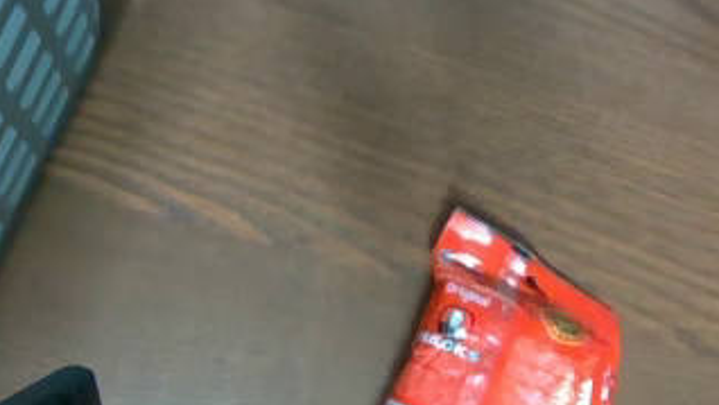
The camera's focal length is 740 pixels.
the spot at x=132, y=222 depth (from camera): 41.7 centimetres
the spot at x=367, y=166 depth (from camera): 43.5 centimetres
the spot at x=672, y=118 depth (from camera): 45.9 centimetres
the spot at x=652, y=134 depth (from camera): 45.5 centimetres
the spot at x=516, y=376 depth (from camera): 37.8 centimetres
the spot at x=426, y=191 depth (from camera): 43.5 centimetres
